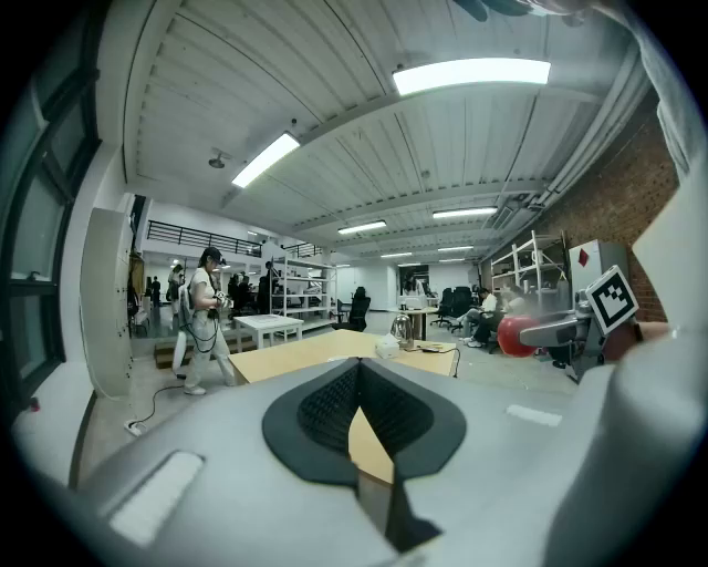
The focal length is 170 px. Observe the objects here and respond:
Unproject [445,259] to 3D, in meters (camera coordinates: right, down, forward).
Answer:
(2.971, -0.649, 5.213)

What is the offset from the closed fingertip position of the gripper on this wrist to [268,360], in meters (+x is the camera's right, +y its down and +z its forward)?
(-0.475, 0.377, 0.660)

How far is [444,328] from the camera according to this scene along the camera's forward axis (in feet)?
14.036

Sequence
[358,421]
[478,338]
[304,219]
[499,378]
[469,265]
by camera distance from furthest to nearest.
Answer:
[469,265] > [304,219] > [478,338] > [499,378] > [358,421]

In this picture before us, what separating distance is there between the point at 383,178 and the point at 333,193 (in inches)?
36.87

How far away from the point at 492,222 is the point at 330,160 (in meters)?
4.066

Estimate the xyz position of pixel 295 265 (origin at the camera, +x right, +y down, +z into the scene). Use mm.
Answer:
(-1578, -358, 4175)

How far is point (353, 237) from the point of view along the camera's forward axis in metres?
5.263

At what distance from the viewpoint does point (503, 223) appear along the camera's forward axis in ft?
10.237

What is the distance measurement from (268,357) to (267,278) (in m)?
3.679

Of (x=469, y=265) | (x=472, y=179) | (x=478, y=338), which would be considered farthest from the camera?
(x=469, y=265)

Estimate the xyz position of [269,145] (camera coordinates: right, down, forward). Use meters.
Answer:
(-0.842, -1.287, 1.246)

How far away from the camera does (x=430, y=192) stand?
2643 millimetres

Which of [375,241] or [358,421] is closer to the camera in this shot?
[358,421]

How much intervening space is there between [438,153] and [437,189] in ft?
2.969

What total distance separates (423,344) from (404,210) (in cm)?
322.4

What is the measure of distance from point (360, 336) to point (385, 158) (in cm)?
221.8

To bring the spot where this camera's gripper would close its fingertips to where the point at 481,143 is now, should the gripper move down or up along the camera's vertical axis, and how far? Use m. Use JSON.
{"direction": "up", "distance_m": 1.739}

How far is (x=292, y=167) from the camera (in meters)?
2.065

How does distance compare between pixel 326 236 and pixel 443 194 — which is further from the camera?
pixel 326 236

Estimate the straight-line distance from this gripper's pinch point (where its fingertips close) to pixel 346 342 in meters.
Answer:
1.105

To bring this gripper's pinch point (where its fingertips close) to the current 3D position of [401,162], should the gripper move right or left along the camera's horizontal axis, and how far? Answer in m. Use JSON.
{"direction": "right", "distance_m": 0.604}

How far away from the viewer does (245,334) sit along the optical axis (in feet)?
9.608

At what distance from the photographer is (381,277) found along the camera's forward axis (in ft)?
18.317

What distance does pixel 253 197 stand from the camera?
2694mm

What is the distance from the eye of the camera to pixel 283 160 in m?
1.644

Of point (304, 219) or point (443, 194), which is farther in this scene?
point (304, 219)
